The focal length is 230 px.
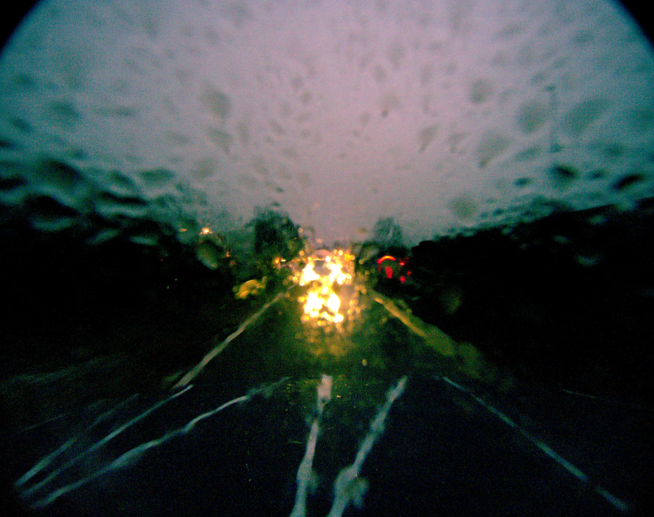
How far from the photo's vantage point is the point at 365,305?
8051 millimetres

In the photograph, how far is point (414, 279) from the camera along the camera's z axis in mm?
28733

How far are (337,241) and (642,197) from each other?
52.4 meters

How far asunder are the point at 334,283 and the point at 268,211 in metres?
14.4

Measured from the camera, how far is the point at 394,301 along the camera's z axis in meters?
7.67

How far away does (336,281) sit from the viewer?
12.6m

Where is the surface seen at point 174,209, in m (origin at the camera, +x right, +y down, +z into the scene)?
(-9.05, -3.02, 13.51)

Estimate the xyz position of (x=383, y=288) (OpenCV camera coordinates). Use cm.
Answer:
(247, 124, 1021)

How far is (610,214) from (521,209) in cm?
5518

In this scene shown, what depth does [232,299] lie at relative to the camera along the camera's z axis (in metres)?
6.54

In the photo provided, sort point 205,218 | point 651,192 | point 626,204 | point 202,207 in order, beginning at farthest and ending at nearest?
point 202,207, point 205,218, point 626,204, point 651,192

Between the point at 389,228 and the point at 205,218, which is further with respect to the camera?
the point at 205,218

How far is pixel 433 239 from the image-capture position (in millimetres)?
25014

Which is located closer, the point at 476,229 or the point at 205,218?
the point at 205,218

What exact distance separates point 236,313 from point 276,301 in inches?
81.5

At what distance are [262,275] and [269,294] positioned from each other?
4.16 m

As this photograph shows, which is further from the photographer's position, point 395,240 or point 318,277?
point 318,277

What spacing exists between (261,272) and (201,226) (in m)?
4.44

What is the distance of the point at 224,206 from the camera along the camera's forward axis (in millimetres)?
16173

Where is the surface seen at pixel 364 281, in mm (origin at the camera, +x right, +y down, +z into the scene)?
(2283, 1267, 14296)

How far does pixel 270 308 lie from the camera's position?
26.3ft

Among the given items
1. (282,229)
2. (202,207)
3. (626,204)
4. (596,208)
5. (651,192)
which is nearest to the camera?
(651,192)

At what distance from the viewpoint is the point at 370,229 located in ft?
36.4
